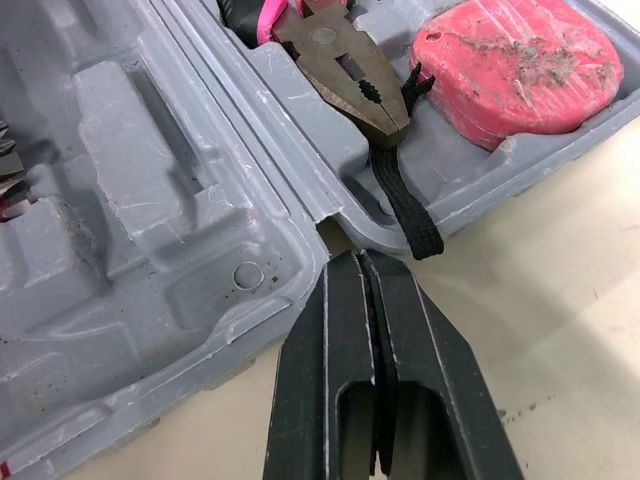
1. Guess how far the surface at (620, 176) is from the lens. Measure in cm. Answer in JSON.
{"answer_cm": 12.7}
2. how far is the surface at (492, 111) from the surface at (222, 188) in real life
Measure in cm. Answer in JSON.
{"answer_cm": 8.0}
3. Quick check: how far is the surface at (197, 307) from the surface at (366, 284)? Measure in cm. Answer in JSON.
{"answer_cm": 4.6}
